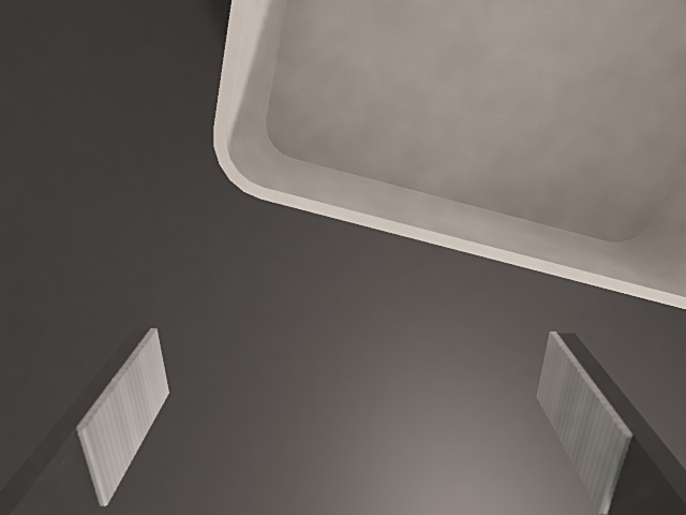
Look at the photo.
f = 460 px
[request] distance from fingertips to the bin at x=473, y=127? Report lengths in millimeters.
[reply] 196 mm
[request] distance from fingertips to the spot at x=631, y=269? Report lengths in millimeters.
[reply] 188 mm
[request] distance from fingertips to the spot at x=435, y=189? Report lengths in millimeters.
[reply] 186 mm
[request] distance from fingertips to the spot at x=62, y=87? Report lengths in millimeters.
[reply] 266 mm
